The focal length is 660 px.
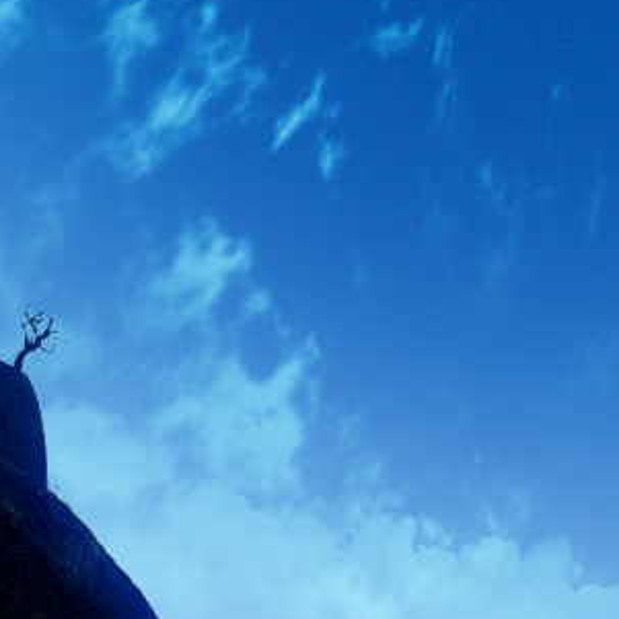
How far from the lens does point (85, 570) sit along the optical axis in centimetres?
2599

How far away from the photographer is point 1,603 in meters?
11.5

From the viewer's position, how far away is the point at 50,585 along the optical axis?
41.4ft

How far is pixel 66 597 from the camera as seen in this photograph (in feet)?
41.2

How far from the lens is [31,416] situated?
1415 inches

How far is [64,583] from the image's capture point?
12.9 metres

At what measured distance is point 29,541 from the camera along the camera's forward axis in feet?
44.4

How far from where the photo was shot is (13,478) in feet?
75.0

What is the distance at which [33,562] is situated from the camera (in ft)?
42.1
